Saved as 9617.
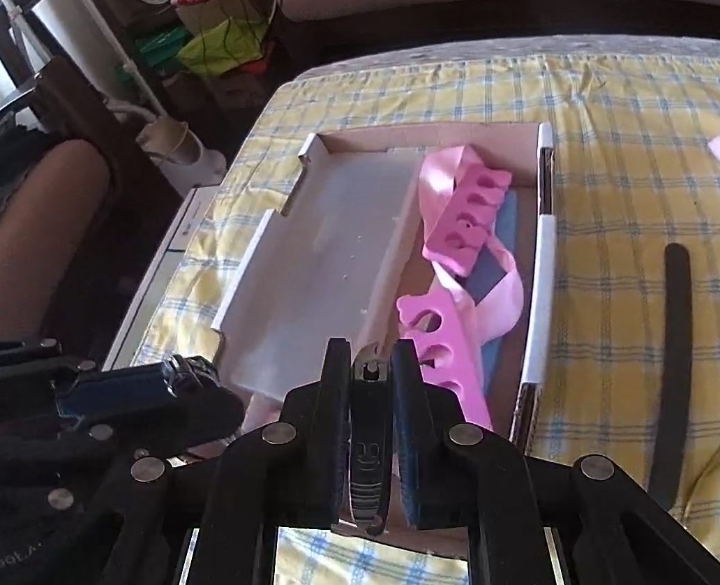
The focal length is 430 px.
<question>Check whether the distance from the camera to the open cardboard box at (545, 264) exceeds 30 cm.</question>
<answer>nope</answer>
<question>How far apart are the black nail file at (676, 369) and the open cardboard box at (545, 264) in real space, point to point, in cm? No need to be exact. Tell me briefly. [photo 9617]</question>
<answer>Straight line: 11 cm.</answer>
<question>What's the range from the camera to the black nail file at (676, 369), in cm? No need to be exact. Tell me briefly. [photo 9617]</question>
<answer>Depth: 20 cm.</answer>
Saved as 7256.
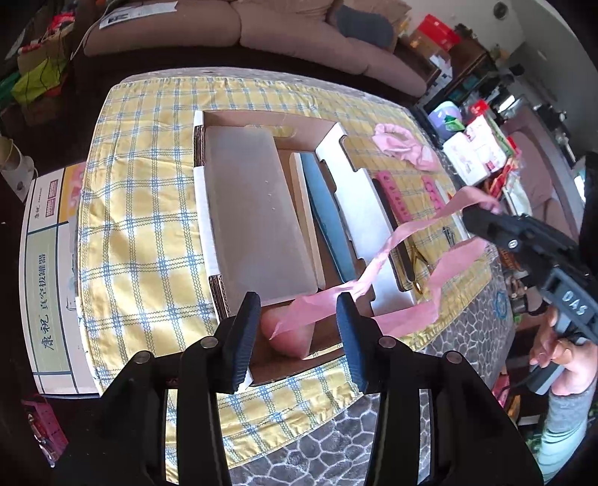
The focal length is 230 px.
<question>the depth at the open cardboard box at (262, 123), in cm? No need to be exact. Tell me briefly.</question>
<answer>24 cm, roughly.</answer>
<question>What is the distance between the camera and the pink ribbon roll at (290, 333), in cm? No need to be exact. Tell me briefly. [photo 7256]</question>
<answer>Looks like 17 cm.</answer>
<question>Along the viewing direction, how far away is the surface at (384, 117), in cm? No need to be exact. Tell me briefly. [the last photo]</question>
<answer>Somewhere near 49 cm.</answer>
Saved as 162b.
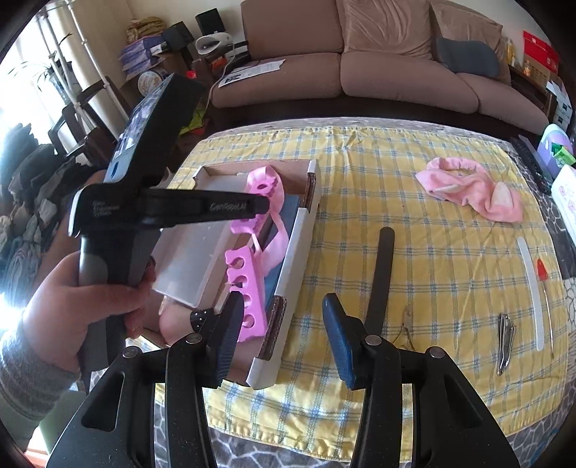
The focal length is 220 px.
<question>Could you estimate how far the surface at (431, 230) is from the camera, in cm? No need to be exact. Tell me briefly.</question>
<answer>Around 24 cm.</answer>
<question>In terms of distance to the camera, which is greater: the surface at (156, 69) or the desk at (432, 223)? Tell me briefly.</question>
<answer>The surface at (156, 69) is further away.</answer>
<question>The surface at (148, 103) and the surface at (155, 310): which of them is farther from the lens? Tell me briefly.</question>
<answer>The surface at (155, 310), I'd say.</answer>
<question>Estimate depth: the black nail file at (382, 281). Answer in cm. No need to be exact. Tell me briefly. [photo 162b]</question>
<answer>Close to 22 cm.</answer>
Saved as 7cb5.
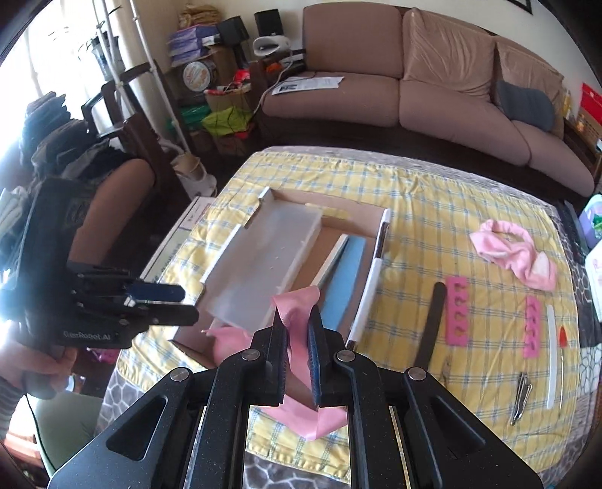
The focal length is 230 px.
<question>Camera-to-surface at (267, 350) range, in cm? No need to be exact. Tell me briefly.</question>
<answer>8 cm, roughly.</answer>
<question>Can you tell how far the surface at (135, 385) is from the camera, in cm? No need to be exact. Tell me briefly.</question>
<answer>I'd estimate 23 cm.</answer>
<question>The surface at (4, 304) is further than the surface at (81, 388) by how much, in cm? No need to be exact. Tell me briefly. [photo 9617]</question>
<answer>Around 42 cm deeper.</answer>
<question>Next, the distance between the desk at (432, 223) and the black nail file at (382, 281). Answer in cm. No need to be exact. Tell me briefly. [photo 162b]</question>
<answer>That's roughly 11 cm.</answer>
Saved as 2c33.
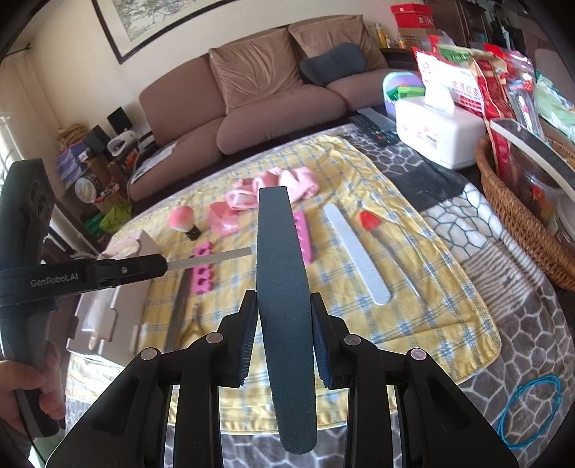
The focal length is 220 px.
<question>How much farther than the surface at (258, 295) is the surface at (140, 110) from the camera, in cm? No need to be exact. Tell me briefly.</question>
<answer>The surface at (140, 110) sits 118 cm further back.</answer>
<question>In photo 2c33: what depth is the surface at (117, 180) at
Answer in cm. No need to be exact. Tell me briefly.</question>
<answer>100 cm, roughly.</answer>
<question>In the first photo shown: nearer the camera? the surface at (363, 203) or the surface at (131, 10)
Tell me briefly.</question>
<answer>the surface at (363, 203)</answer>
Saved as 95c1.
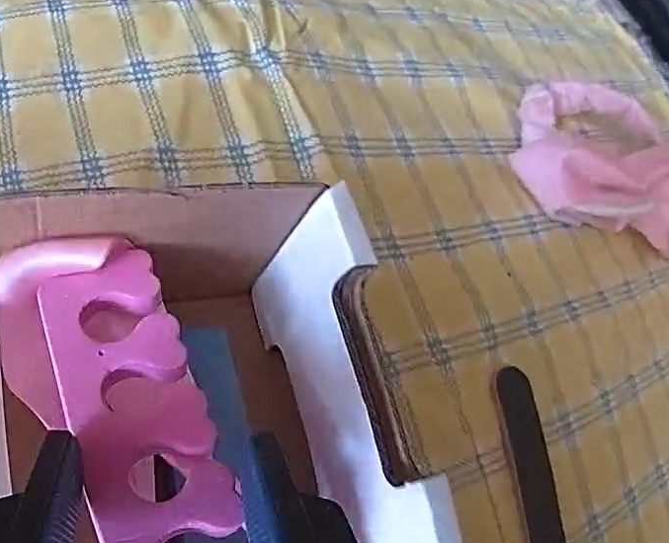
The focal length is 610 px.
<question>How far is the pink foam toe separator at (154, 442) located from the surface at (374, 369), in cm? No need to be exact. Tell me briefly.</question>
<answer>Approximately 6 cm.</answer>
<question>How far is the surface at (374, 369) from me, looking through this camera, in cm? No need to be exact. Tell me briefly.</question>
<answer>It's 15 cm away.</answer>
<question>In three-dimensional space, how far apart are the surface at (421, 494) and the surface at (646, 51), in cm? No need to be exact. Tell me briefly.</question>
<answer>That's roughly 54 cm.</answer>
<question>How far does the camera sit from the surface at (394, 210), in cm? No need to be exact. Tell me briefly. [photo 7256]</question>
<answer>It's 35 cm away.</answer>
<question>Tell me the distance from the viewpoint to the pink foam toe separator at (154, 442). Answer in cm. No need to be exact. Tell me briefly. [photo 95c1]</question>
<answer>The depth is 13 cm.</answer>
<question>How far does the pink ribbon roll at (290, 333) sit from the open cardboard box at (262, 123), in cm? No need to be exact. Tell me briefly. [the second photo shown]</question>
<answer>It comes to 22 cm.</answer>
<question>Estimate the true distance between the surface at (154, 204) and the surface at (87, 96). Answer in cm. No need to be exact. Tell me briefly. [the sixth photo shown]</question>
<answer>Looks like 11 cm.</answer>
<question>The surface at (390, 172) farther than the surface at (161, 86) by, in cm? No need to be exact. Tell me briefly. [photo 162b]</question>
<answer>Just about 20 cm.</answer>
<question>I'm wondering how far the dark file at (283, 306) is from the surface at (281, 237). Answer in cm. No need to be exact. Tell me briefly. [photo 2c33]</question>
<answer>Straight line: 5 cm.</answer>
